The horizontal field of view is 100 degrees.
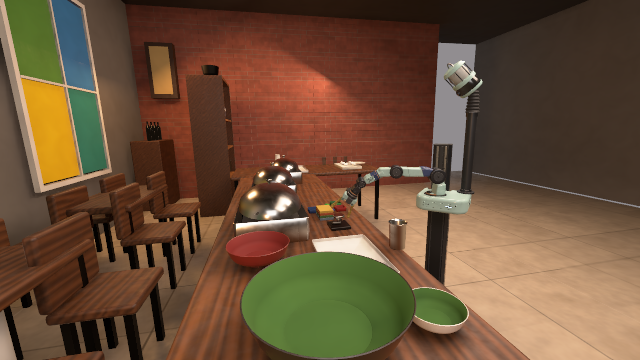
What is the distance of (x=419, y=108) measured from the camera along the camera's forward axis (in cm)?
626.7

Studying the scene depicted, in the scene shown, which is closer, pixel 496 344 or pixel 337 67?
pixel 496 344

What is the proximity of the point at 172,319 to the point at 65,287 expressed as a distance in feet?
2.608

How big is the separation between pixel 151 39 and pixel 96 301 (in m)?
5.114

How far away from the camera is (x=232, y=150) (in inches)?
201.48

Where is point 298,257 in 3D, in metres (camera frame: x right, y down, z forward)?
(-0.078, 0.280, 0.985)

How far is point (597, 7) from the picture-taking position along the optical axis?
4.850 meters

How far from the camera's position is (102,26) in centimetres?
402.2

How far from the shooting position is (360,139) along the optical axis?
610.7 centimetres

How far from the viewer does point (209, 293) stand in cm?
98.8

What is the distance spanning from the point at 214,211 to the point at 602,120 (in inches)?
272.99

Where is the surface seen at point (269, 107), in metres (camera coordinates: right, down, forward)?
(-1.034, -1.484, 5.579)

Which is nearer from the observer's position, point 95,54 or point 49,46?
point 49,46

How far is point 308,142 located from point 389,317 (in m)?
5.242

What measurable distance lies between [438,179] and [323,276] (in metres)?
0.867

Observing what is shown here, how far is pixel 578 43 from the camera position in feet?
16.954

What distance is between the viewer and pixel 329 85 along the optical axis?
18.866ft

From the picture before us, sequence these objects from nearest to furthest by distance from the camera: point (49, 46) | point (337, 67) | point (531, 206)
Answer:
point (49, 46)
point (531, 206)
point (337, 67)

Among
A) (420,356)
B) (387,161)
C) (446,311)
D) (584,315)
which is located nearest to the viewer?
(420,356)

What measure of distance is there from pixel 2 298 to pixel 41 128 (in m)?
2.474

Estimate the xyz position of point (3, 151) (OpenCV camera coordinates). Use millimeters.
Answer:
(-2752, -248, 2370)

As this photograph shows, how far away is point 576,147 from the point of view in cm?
530.1

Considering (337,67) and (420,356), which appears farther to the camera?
(337,67)
